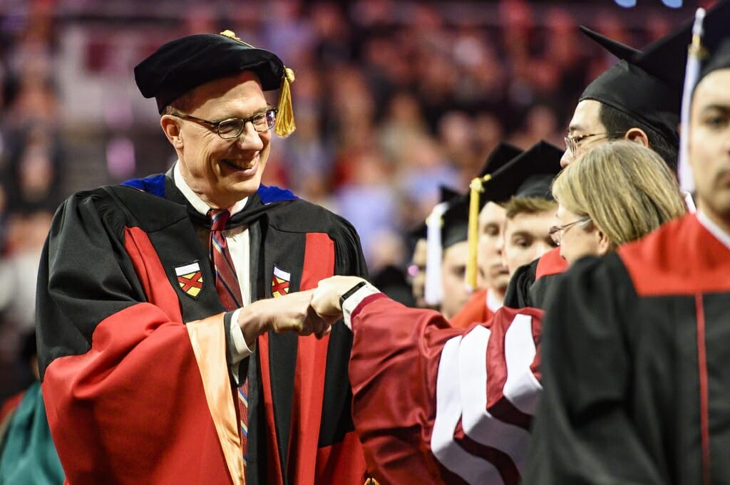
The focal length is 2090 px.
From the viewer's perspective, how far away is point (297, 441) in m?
6.38

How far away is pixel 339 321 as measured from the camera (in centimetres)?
681

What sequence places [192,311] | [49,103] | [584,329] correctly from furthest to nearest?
[49,103]
[192,311]
[584,329]

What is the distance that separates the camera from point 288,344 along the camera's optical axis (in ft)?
21.5

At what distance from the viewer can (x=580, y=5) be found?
23.0m

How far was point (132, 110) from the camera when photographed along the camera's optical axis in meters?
21.3

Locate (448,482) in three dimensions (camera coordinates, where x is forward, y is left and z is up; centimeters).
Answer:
(561, -23, -65)

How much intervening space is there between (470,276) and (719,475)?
18.5ft

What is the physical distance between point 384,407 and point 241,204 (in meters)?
1.40

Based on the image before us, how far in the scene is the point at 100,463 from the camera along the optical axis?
19.6ft

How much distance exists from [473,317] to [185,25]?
1262 cm

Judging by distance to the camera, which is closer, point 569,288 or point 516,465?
point 569,288

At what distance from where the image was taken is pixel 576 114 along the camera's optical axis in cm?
711

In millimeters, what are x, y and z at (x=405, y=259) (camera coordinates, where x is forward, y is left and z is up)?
(19141, -376, -157)

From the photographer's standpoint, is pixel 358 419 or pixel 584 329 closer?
pixel 584 329

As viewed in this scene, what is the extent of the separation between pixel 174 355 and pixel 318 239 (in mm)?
1115

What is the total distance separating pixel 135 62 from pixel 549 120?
436cm

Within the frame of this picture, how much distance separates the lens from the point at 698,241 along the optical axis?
3889mm

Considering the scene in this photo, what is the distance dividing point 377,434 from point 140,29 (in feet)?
54.0

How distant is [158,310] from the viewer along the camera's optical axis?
6094 millimetres

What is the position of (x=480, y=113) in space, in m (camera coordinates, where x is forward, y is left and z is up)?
(22.06, -1.22, 1.36)

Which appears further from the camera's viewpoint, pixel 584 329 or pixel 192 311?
pixel 192 311

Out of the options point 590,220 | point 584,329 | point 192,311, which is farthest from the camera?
point 192,311
